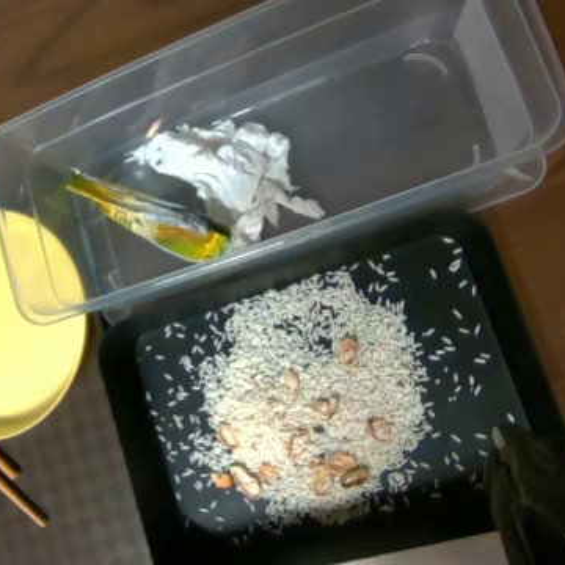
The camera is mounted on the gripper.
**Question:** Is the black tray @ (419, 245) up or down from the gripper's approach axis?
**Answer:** down

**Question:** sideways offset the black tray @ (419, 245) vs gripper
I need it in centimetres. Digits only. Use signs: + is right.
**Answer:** 12.8

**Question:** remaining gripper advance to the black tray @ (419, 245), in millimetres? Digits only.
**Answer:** 255

